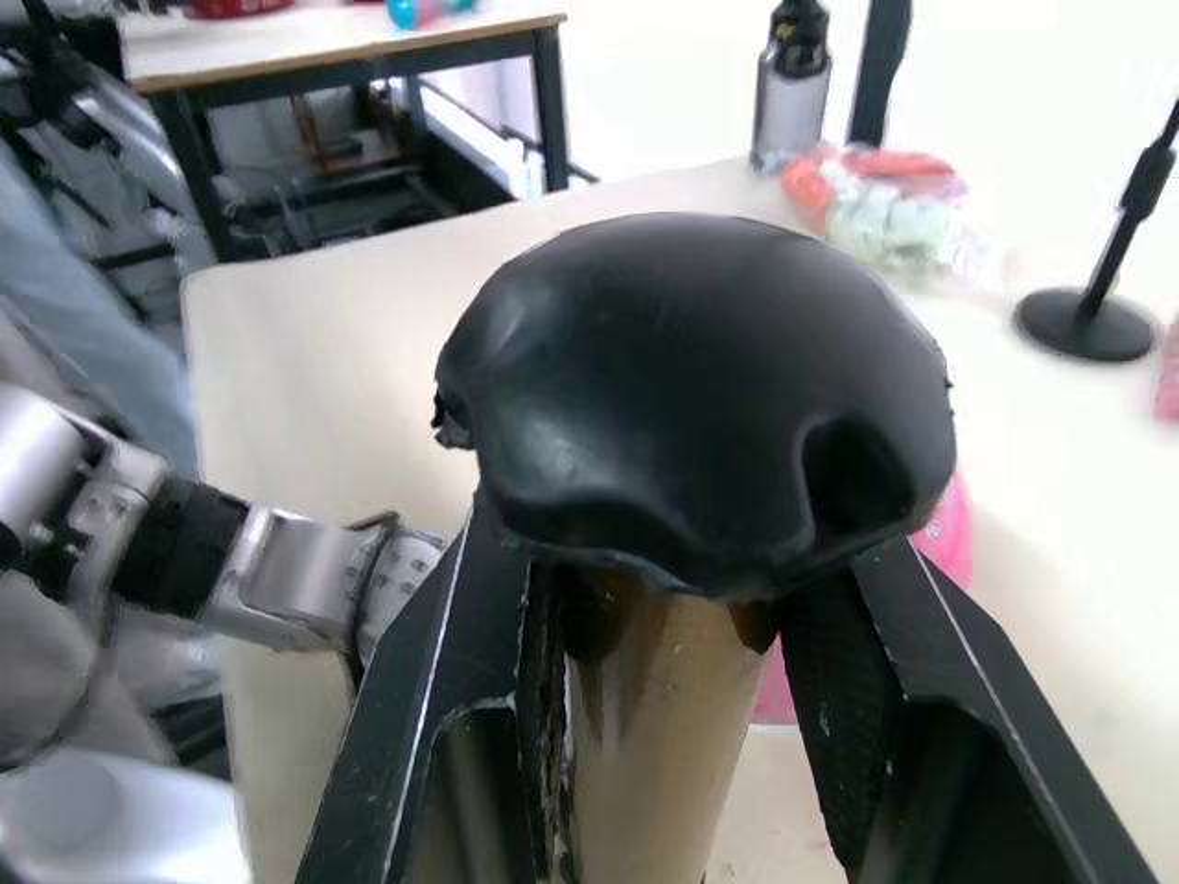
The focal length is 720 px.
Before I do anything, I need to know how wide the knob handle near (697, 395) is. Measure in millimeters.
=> 47 millimeters
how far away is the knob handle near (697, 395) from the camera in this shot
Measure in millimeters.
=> 57 millimeters
